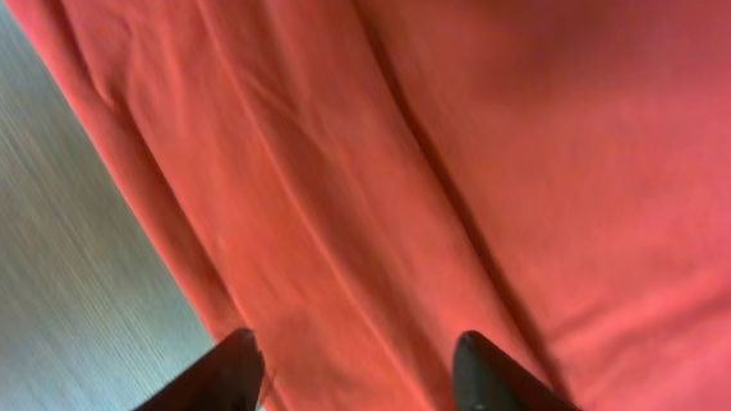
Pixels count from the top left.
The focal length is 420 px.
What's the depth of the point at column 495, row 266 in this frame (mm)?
Roughly 161 millimetres.

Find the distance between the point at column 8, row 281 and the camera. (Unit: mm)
Roughly 180 millimetres.

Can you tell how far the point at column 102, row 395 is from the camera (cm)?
Roughly 19.1 centimetres.

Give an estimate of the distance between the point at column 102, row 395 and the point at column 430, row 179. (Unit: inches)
Roughly 7.1 inches.

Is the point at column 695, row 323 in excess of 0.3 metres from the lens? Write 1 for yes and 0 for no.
0

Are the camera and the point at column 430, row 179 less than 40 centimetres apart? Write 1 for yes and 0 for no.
1

